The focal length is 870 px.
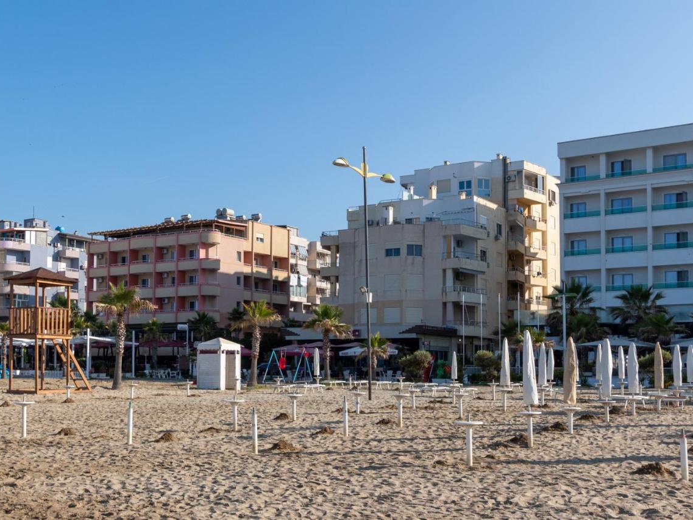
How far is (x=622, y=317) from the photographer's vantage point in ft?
199

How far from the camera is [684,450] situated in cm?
1339

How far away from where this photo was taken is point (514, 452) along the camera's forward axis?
16785mm

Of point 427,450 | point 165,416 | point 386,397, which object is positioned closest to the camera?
point 427,450

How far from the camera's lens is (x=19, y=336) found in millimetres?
35424

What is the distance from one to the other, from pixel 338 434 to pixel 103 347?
177 feet

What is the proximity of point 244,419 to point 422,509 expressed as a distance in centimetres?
1299

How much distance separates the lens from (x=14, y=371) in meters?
65.8

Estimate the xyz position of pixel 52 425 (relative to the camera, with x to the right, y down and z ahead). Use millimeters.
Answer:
(-7484, 4199, 22227)

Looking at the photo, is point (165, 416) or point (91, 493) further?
point (165, 416)

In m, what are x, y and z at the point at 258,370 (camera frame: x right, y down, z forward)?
(-6.21, 7.81, 61.87)

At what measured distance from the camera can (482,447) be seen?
1750 centimetres

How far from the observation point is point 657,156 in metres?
66.8

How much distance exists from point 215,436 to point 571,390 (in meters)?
10.8

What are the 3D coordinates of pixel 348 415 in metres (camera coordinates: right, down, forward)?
(0.07, 4.40, 24.73)

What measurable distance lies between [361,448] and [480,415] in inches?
333

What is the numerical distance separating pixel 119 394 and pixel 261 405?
1066 centimetres

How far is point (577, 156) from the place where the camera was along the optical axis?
69957 millimetres

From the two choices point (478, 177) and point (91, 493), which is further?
point (478, 177)

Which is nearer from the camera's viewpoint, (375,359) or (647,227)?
(375,359)

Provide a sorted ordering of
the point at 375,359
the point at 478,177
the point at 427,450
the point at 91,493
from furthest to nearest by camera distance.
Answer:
the point at 478,177 > the point at 375,359 > the point at 427,450 > the point at 91,493

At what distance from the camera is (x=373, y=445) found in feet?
58.6

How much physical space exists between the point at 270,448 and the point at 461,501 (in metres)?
6.09
